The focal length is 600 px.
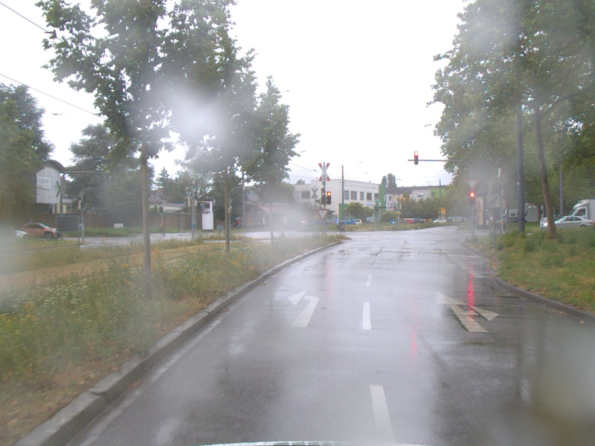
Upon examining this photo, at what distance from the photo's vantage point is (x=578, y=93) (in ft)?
91.3

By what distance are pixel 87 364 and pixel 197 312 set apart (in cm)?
329

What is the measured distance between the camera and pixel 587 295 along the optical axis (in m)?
10.9

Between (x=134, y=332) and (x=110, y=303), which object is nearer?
(x=134, y=332)

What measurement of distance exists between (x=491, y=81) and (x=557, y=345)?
2133 cm

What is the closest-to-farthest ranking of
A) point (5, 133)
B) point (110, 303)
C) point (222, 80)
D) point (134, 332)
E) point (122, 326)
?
1. point (134, 332)
2. point (122, 326)
3. point (110, 303)
4. point (222, 80)
5. point (5, 133)

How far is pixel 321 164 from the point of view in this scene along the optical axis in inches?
1650

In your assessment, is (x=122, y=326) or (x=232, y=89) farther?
(x=232, y=89)

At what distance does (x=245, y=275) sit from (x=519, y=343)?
24.4ft

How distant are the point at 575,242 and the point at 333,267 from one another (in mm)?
16462

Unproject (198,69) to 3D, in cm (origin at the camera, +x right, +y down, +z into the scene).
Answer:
(-173, -255, 1043)

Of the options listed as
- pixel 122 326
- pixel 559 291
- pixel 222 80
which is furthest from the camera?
pixel 222 80

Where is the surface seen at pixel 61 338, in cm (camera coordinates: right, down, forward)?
(-245, 114, 621)

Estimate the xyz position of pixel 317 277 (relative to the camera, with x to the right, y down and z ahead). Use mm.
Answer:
(1218, 3173, 37088)

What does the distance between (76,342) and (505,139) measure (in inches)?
3031

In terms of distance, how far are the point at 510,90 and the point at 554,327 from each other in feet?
59.7

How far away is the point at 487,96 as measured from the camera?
25.8 m

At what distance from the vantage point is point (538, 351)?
7.15 metres

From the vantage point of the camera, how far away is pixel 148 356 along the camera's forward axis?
626 centimetres

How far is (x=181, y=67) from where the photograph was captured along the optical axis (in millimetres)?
10214

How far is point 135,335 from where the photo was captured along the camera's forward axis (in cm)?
637

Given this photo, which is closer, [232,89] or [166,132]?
[166,132]

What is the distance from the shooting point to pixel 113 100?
9.93m
